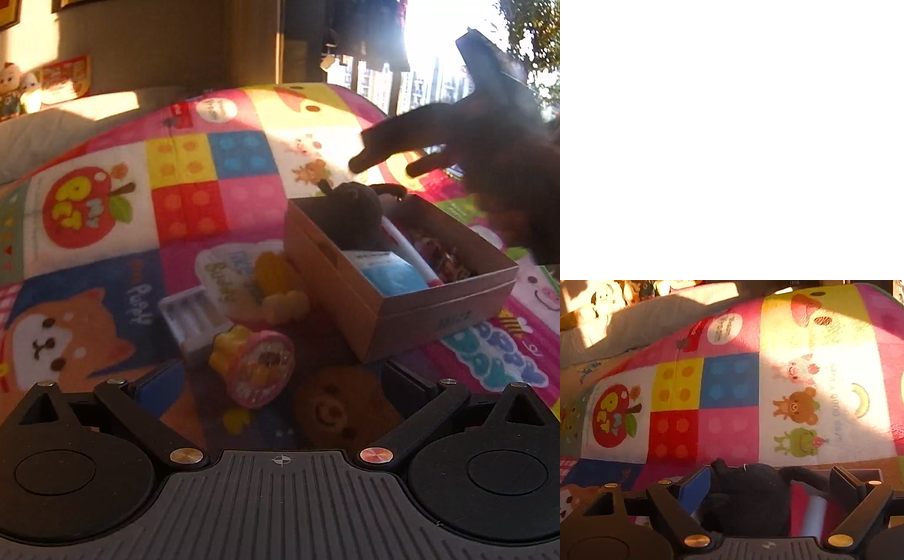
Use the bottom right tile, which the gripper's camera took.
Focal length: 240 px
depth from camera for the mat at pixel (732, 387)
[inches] 15.8 inches
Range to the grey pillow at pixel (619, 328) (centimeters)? 139.9 centimeters
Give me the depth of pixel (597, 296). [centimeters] 145.4 centimeters
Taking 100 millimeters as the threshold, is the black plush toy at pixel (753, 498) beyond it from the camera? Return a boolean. True
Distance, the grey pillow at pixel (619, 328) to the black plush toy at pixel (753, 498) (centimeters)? 155.5 centimeters
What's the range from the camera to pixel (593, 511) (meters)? 0.072 meters
